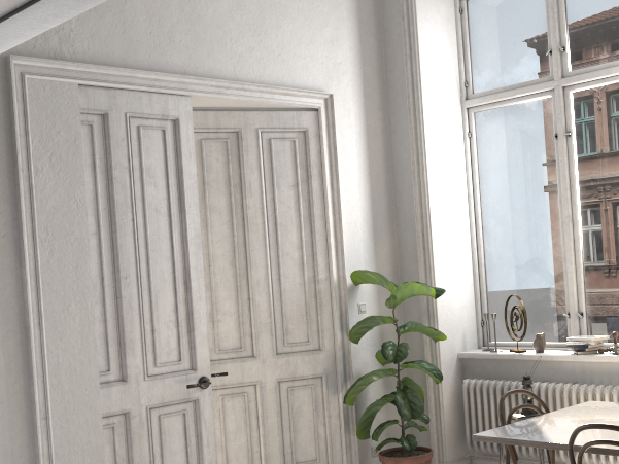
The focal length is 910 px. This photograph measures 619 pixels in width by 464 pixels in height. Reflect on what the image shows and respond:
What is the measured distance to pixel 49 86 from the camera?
5.32m

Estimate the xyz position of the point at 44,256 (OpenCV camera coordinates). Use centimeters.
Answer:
(-146, 14, 521)

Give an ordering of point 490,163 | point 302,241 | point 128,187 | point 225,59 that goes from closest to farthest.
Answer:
1. point 128,187
2. point 225,59
3. point 302,241
4. point 490,163

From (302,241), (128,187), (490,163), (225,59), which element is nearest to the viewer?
(128,187)

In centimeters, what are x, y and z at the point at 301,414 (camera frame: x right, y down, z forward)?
(-6, 130, 650)

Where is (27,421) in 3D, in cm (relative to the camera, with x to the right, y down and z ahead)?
(-153, 103, 506)

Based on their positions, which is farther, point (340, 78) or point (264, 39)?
point (340, 78)

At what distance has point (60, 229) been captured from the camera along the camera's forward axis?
208 inches

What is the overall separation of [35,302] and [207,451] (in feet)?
4.85

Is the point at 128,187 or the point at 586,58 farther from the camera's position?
the point at 586,58

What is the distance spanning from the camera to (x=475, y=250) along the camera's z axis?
7.10m

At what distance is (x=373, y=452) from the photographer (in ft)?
22.1

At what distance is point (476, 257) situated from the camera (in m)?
7.09

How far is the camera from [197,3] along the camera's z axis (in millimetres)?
6029

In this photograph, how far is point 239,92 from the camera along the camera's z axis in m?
6.19

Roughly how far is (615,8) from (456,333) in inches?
103

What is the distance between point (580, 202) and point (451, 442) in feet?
6.70

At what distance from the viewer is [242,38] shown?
625cm

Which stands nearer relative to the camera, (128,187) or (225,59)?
(128,187)

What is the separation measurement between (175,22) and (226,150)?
3.19 ft

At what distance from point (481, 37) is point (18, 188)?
12.2 feet

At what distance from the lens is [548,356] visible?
6287mm

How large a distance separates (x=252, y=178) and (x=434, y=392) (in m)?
2.10
